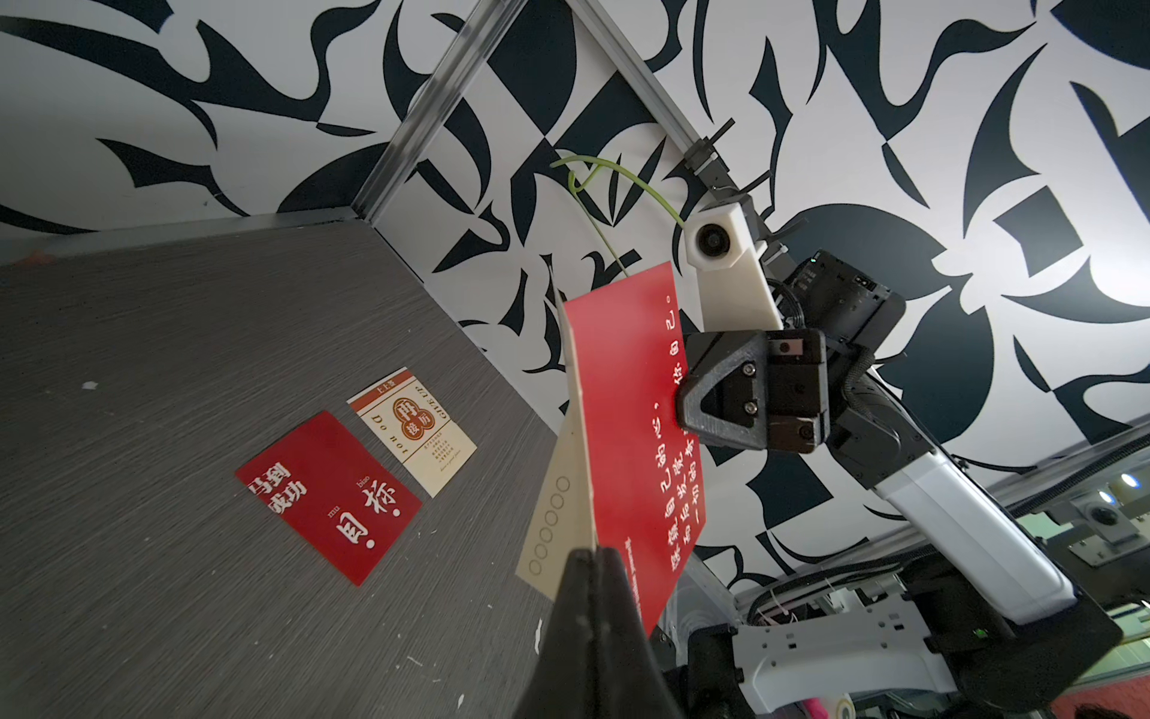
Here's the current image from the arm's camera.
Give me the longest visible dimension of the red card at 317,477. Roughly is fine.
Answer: Estimated 14 cm.
